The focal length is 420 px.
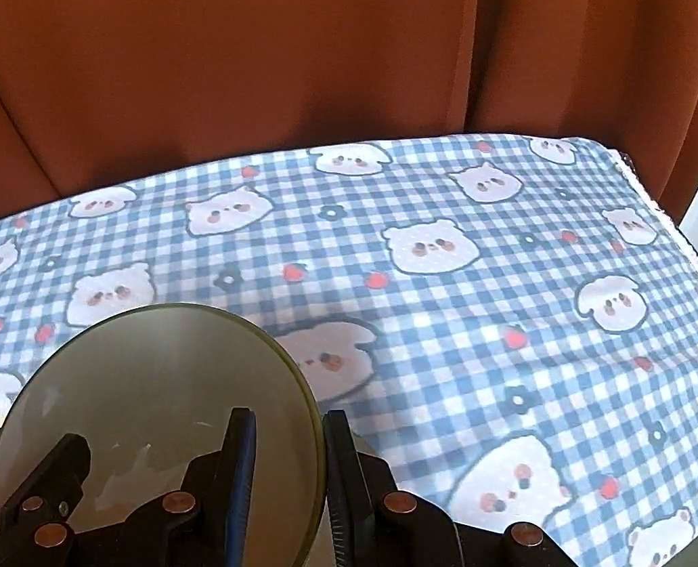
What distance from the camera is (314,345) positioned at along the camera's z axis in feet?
1.12

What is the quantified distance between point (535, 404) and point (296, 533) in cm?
27.8

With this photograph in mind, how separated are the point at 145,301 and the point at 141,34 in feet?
0.98

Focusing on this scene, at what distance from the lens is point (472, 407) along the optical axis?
1.015 ft

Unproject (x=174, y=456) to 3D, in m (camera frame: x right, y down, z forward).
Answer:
(-0.065, 0.066, 0.138)

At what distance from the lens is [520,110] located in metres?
0.57

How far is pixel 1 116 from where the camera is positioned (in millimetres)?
345

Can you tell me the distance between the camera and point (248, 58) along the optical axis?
43.1cm

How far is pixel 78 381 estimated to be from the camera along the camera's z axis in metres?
0.13

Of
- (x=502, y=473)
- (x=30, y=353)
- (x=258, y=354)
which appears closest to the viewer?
(x=258, y=354)

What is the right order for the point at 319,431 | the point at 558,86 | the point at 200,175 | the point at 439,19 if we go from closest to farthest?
the point at 319,431 → the point at 439,19 → the point at 200,175 → the point at 558,86

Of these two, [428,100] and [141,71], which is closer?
[141,71]

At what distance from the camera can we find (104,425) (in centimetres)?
13.3

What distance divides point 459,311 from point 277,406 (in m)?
0.28

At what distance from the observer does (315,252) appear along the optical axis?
1.370ft

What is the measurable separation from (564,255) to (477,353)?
193mm

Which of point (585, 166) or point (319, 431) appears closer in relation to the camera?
point (319, 431)

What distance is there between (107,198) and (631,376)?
2.105 ft

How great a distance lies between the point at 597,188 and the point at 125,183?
0.69 metres

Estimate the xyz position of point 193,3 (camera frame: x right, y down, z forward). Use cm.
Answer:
(-15.2, -30.9, 35.4)

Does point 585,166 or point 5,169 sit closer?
point 5,169

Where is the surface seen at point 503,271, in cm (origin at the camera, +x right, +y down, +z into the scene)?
(16.1, -1.4, 41.3)

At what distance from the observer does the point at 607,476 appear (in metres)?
0.27
